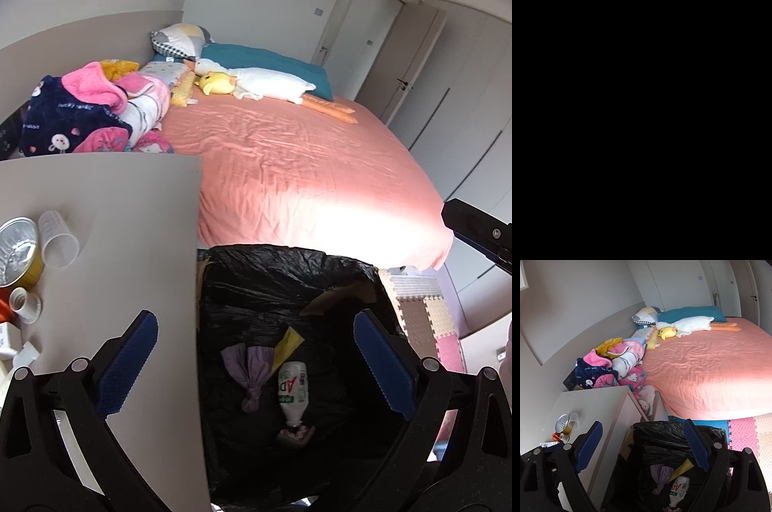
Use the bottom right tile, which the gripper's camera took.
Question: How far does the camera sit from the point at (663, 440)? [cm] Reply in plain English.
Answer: The point at (663, 440) sits about 41.9 cm away.

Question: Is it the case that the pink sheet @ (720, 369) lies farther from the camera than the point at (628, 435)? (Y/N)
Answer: Y

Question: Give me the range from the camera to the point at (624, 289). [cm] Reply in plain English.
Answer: The depth is 141.0 cm.

